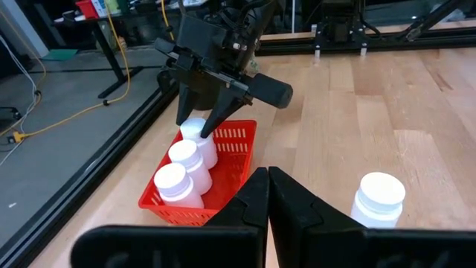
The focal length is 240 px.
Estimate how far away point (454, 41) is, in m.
0.531
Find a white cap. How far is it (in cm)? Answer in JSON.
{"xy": [172, 181], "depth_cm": 25.4}
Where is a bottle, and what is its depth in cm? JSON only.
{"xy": [377, 207], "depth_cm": 20.9}
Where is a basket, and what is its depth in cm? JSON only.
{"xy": [233, 135], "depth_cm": 35.5}
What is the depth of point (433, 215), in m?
0.256
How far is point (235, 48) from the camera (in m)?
0.259
